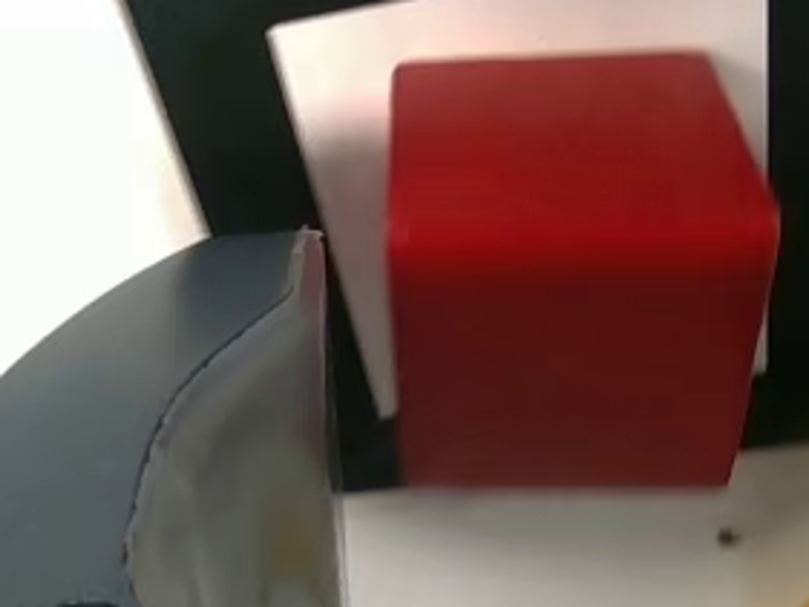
grip width for the cube at x=580, y=268 (cm): 4
